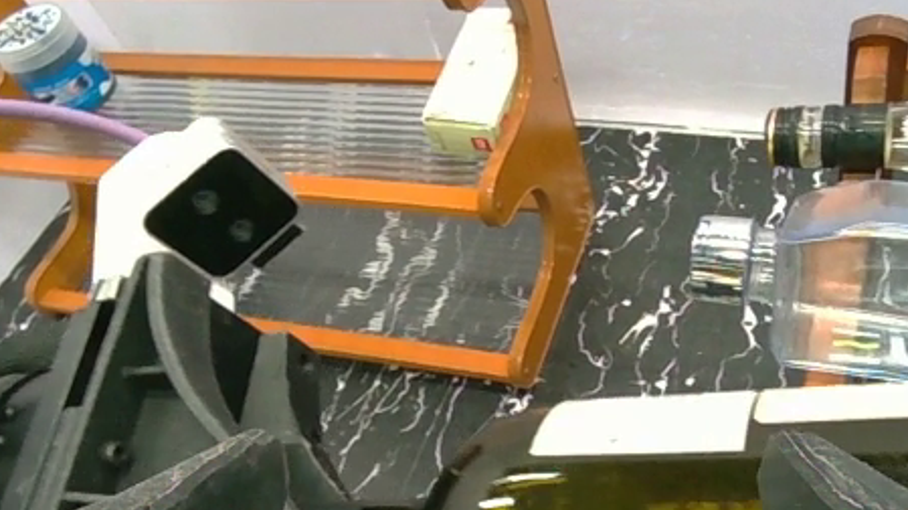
If you push the silver cap seen at (720, 256) sideways from its right side, as seen from the camera, does it move away from the gripper or toward the gripper?
A. toward the gripper B. away from the gripper
A. toward the gripper

Measured horizontally, which side edge of the photo is a shorter distance from the silver cap seen at (720, 256): right or left?
A. left B. right
B. right

